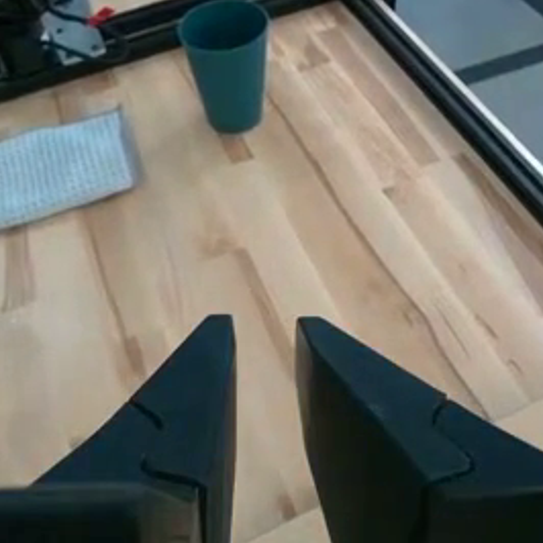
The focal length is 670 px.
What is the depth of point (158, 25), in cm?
76.9
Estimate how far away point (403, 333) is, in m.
0.49
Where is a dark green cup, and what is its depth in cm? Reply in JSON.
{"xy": [227, 25], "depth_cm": 61.5}
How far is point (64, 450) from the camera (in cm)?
46.9
